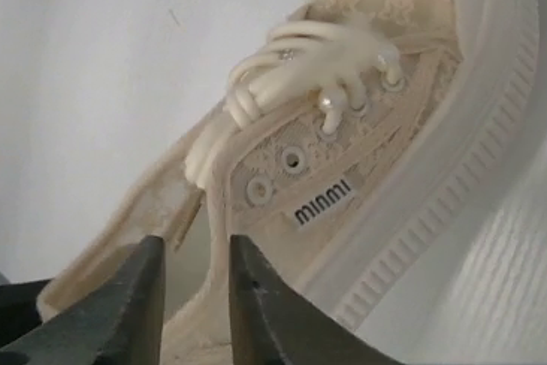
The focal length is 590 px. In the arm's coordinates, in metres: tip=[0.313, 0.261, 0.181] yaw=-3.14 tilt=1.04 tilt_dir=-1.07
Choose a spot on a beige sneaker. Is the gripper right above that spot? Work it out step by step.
Beige sneaker: at (351, 135)
Where the gripper would land: (288, 229)
Offset right in the image ≈ 0.011 m
Offset up in the image ≈ 0.030 m
Image right, in the arm's axes = (cos(yaw), sin(yaw)) = (cos(-3.14), sin(-3.14)) = (-1.000, -0.002)
Image up, in the arm's axes = (-sin(yaw), cos(yaw)) = (0.002, -1.000)
Move = offset right * image right + offset up * image up = 0.011 * (-1.000, -0.002) + 0.030 * (0.002, -1.000) = (-0.011, -0.030) m
New position = tip + move = (0.313, 0.261) + (-0.011, -0.030) = (0.302, 0.231) m
Length of the move = sqrt((-0.011)^2 + (-0.030)^2) = 0.032 m
Lined up (within 0.02 m)? 0.032 >= 0.02, so no
